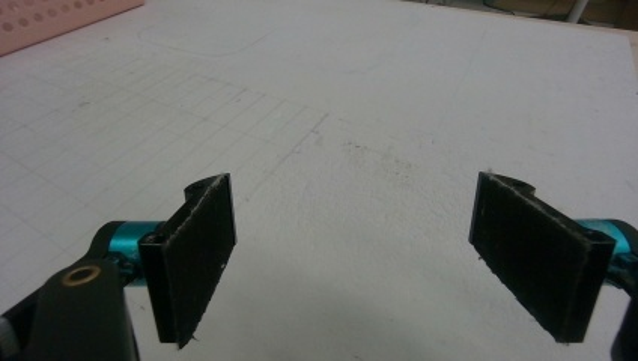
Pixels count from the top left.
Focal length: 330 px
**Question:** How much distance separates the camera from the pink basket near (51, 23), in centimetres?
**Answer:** Estimated at 35.8cm.

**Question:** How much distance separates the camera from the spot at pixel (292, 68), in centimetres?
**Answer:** Estimated at 29.3cm.

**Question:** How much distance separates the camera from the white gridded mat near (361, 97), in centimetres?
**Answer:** Estimated at 25.5cm.

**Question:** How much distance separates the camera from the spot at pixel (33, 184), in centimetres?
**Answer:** Estimated at 19.8cm.

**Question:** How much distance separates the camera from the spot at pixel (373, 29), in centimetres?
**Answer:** Estimated at 35.2cm.

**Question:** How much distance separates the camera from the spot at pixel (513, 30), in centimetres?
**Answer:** Estimated at 33.8cm.

